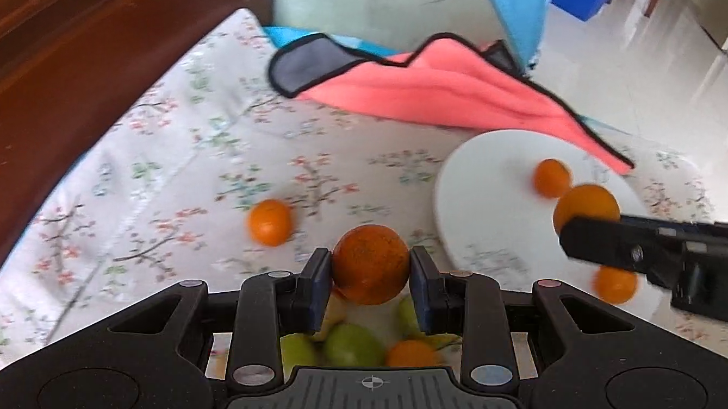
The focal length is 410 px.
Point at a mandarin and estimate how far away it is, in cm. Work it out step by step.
Position in the image: (268, 221)
Edges: (269, 199), (269, 246)
Span in pixels = 246 - 199 = 47 px
True span ~ 2.9 cm
Depth = focal length * true span / span in pixels = 410 * 2.9 / 47 = 25.3 cm
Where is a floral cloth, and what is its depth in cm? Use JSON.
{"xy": [150, 211], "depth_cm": 25.0}
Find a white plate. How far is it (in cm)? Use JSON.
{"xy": [495, 226], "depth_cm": 28.1}
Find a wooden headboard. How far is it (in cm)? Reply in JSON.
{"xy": [60, 35], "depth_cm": 18.4}
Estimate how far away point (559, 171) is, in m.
0.298
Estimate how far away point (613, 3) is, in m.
1.925
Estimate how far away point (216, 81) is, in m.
0.325
